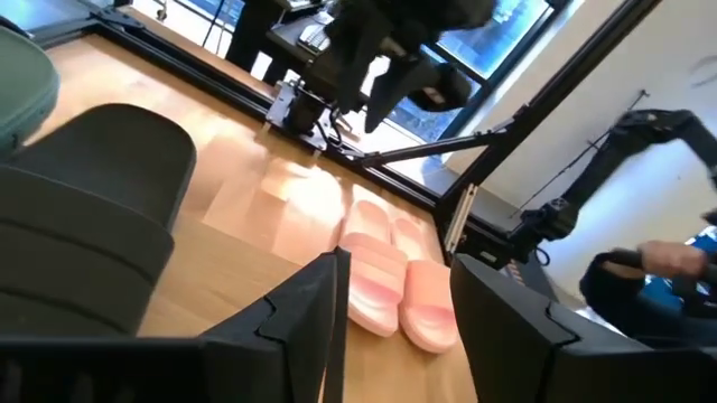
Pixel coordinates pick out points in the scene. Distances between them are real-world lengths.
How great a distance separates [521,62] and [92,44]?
119.64 inches

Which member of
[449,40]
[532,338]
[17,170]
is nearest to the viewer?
[532,338]

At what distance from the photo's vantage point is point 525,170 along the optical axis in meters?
2.890

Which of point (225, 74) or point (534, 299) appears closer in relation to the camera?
point (534, 299)

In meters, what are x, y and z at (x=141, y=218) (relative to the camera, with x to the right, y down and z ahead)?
(-0.094, 0.006, 0.154)

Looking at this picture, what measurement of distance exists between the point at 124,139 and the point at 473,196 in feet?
2.146

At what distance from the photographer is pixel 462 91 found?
1.082 ft

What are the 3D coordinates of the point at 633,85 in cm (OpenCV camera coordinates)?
(184.2, -81.7, 243.3)

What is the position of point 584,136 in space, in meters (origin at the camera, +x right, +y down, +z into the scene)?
(1.649, -0.519, 2.669)

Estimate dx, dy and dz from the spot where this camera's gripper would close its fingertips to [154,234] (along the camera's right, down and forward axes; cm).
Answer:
(-10.0, -0.7, 4.6)

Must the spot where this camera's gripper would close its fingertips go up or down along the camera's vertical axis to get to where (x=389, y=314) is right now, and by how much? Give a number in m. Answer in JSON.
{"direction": "down", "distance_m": 0.119}

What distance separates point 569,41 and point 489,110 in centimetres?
72.1

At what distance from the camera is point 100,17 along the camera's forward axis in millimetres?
594

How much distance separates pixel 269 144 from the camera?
652mm

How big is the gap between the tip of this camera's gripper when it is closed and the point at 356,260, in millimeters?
387

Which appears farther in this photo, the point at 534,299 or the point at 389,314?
the point at 389,314

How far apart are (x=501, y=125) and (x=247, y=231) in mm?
502

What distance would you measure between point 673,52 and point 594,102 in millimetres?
498

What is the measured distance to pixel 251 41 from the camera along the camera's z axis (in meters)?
0.917

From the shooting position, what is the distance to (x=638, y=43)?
2.301m

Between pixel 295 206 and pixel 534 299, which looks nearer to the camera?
pixel 534 299

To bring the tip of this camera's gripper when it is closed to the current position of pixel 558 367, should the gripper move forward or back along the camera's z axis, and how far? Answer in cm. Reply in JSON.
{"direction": "back", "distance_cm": 5.3}

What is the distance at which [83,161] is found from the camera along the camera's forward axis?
20.0 centimetres

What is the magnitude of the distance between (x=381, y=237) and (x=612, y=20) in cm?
49.2

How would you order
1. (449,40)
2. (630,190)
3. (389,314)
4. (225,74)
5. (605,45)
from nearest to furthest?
(389,314), (605,45), (225,74), (630,190), (449,40)

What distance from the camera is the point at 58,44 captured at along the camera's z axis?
52.0 cm

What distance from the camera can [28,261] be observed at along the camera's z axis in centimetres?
12.7
